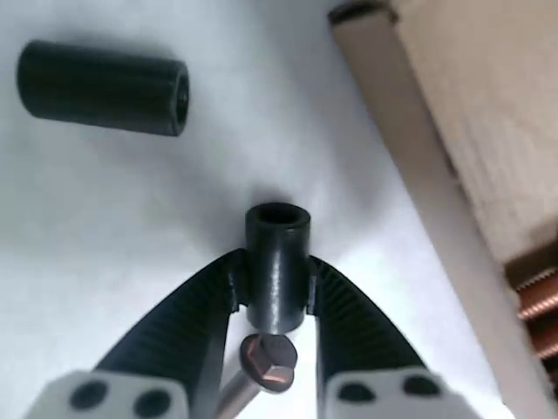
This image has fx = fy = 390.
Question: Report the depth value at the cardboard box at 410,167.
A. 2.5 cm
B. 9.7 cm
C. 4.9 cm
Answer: B

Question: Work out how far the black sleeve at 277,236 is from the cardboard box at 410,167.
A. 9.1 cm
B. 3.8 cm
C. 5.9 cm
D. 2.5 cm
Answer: B

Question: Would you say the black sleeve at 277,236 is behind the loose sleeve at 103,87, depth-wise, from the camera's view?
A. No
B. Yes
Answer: B

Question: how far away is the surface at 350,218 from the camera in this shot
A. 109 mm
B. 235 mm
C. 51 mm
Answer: A

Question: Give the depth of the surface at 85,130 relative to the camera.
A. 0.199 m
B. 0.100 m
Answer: B

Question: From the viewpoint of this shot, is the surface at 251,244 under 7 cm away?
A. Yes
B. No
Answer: B

